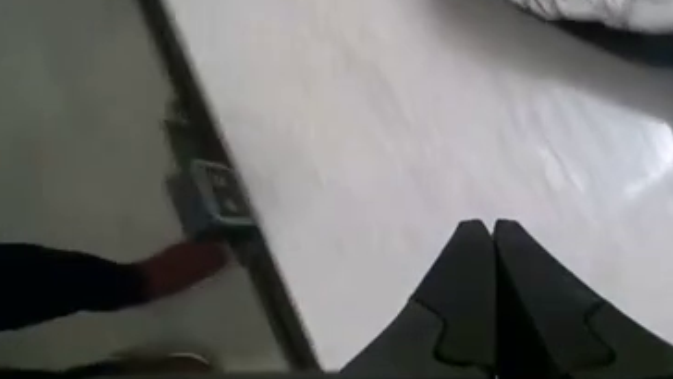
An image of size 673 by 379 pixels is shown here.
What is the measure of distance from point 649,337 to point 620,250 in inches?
12.89

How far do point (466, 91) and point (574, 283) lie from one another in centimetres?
33.6

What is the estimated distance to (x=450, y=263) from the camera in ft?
0.275

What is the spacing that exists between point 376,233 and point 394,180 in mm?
38

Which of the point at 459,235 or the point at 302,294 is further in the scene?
the point at 302,294

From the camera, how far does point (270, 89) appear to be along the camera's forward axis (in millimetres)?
447

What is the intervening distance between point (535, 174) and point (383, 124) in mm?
110

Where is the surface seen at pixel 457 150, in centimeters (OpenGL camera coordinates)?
(8.2, 2.6, -39.3)

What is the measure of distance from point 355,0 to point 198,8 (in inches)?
4.96

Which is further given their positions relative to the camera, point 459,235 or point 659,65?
point 659,65

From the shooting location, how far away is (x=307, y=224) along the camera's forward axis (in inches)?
16.62

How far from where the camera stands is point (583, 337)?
0.062 metres

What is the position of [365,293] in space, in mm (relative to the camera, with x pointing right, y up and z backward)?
(20, -68, -404)

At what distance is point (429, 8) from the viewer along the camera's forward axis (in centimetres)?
41.3

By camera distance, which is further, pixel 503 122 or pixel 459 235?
pixel 503 122

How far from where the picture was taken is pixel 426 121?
40.4cm

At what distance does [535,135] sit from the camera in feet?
1.233

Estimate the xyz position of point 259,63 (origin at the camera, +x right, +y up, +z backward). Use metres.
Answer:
(-0.055, 0.094, -0.452)

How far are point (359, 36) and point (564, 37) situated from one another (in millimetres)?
145

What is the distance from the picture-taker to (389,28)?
42.1 cm

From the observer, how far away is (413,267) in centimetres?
39.6
